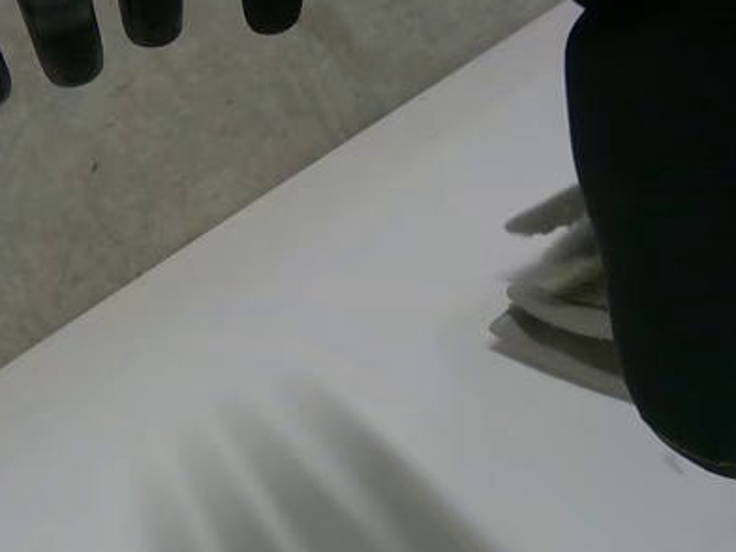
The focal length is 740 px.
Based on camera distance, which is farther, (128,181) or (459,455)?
(128,181)

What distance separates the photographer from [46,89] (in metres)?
0.58

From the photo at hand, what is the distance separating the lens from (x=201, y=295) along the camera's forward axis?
1.673 feet

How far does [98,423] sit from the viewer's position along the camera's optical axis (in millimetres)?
399

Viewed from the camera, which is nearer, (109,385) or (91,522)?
(91,522)

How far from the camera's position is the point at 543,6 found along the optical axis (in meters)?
0.77

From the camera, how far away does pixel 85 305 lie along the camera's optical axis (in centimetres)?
62.8

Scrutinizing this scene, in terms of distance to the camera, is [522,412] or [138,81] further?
[138,81]

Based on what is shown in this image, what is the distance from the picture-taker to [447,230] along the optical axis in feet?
1.35

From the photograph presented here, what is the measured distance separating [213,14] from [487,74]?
9.63 inches

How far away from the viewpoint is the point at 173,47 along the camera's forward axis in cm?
62.2

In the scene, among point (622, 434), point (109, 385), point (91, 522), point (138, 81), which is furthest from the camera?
point (138, 81)

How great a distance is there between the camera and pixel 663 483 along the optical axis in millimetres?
196

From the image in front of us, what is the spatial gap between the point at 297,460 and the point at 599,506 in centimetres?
12.0

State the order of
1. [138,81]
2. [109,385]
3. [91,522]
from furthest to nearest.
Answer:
[138,81] > [109,385] > [91,522]

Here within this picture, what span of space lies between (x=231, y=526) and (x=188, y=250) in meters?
0.41

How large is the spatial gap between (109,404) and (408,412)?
0.22 metres

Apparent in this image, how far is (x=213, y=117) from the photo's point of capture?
64.8 cm

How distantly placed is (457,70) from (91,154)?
0.35m

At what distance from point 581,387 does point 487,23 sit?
580mm

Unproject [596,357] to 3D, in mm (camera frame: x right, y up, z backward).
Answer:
(75, -27, -250)

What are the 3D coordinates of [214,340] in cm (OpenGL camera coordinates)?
(-9.0, -3.8, -42.4)

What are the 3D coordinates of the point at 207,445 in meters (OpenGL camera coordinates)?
(-0.072, -0.076, -0.321)
